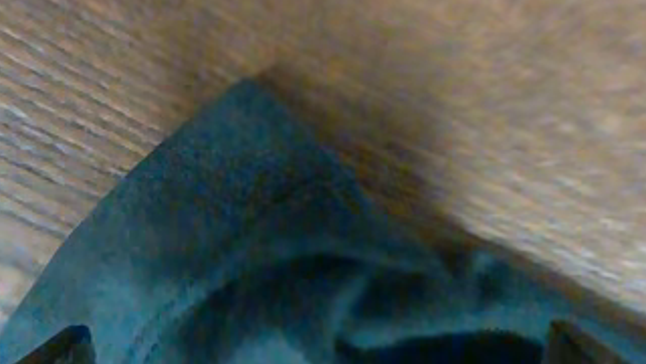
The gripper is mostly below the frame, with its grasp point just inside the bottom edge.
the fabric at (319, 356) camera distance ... 11.7 cm
